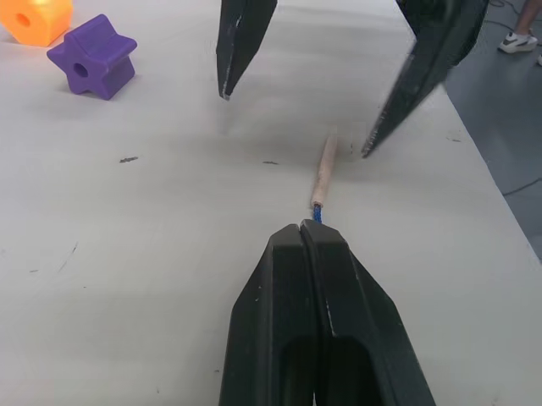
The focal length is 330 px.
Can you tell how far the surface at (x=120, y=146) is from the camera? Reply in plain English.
That's 6.3 in.
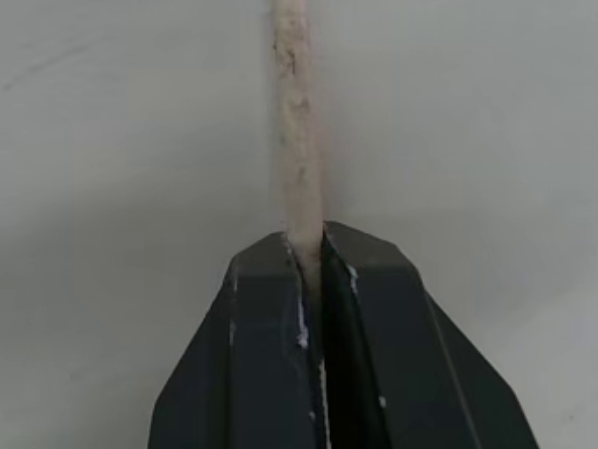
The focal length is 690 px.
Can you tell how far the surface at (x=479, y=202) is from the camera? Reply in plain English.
That's 4.2 in.
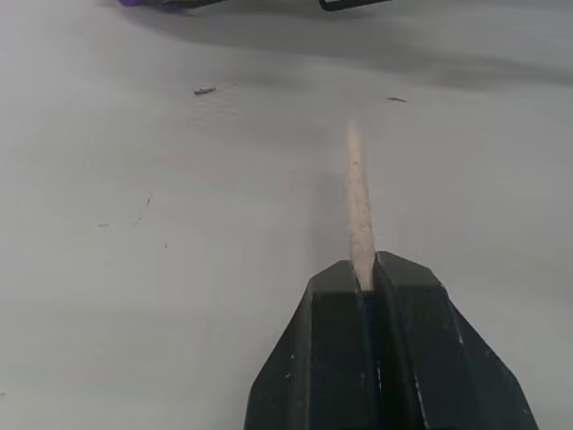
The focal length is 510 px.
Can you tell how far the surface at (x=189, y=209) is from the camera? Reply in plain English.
That's 5.7 in.
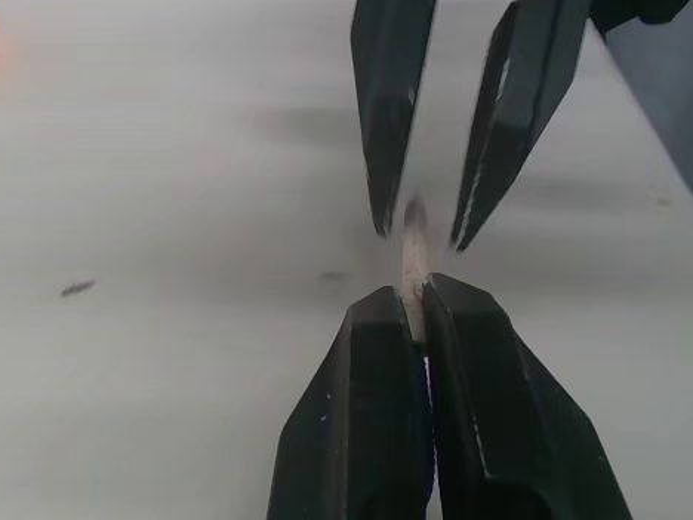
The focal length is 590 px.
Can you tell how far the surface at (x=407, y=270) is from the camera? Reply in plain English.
That's 4.5 in.
